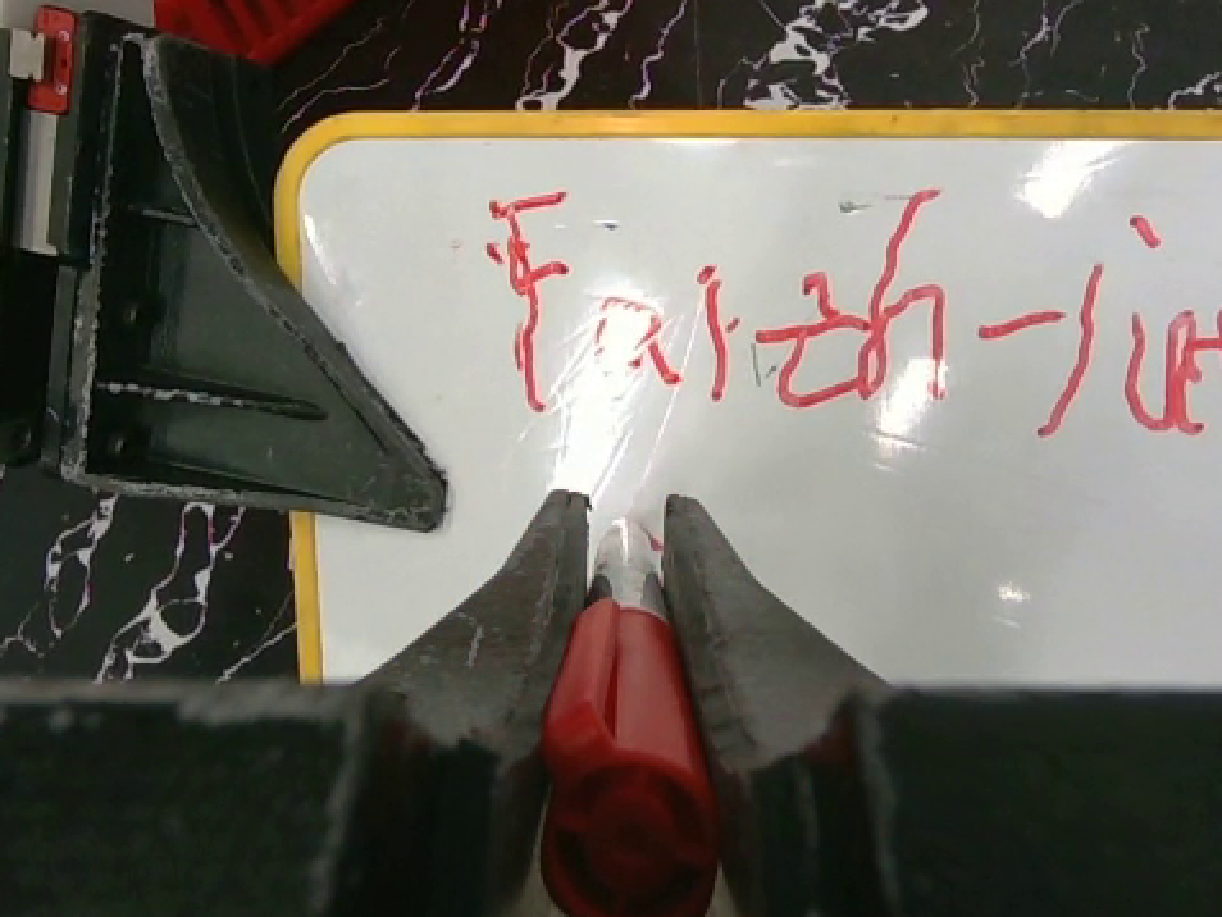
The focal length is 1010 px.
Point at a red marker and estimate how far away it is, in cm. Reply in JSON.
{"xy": [628, 833], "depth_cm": 7.2}
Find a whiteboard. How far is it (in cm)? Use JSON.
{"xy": [1046, 398], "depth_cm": 21.5}
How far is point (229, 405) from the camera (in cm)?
22.7
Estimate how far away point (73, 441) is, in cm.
21.8
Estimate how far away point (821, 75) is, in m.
0.44
